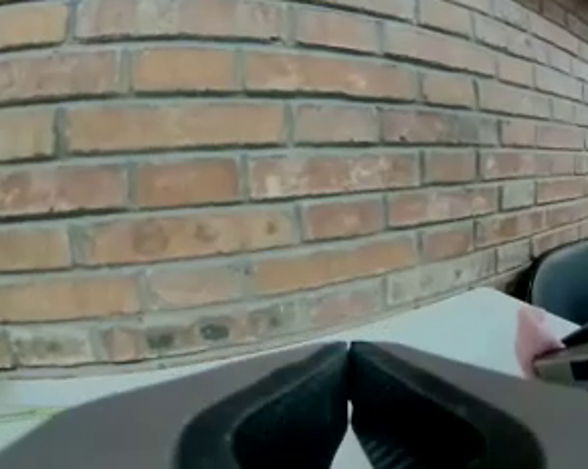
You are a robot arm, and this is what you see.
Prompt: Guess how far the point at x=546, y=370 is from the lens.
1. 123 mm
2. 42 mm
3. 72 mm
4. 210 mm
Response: 4. 210 mm

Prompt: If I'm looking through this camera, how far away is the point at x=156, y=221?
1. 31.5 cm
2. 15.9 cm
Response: 1. 31.5 cm

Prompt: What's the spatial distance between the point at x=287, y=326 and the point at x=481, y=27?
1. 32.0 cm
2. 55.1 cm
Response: 2. 55.1 cm

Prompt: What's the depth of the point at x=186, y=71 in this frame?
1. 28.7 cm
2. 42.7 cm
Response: 1. 28.7 cm

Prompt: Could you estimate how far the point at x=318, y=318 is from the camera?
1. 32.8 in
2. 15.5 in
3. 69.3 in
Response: 2. 15.5 in

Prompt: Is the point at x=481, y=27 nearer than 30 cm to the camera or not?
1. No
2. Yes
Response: 1. No

